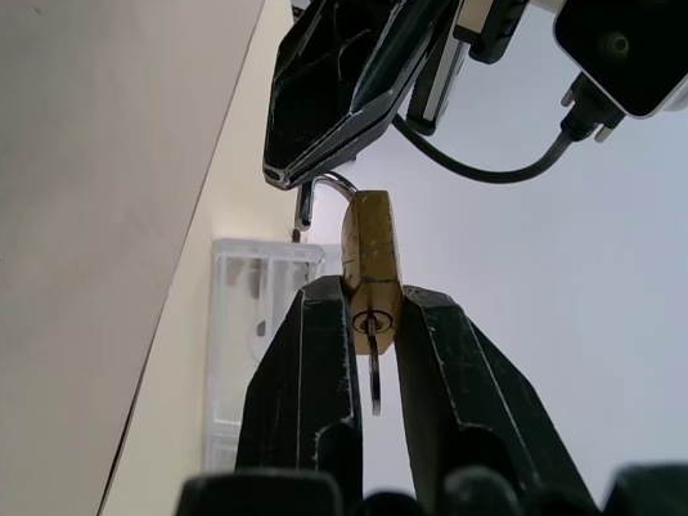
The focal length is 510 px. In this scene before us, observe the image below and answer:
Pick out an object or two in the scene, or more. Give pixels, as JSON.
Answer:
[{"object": "key", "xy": [376, 378]}]

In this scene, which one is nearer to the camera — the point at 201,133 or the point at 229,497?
the point at 229,497

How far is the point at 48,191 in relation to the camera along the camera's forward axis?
0.191 metres

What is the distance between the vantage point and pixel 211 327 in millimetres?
421

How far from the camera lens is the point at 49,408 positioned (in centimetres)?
19.9

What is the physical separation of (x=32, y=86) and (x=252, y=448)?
6.91 inches

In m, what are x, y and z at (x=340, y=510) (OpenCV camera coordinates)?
(0.000, 0.028, 0.055)

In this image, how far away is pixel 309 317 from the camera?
8.2 centimetres

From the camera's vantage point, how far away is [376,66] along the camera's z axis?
0.339 feet

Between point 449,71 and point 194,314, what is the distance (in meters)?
0.279

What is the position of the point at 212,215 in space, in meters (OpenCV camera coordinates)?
(-0.102, -0.033, 0.395)

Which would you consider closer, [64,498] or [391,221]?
[391,221]

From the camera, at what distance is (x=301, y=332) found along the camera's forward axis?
7.6 centimetres

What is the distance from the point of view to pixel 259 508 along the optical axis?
5.2 cm

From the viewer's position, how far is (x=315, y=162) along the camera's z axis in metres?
0.105

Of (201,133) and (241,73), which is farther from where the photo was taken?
(241,73)

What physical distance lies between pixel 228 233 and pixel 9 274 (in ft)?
0.904

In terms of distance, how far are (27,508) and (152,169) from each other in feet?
0.563
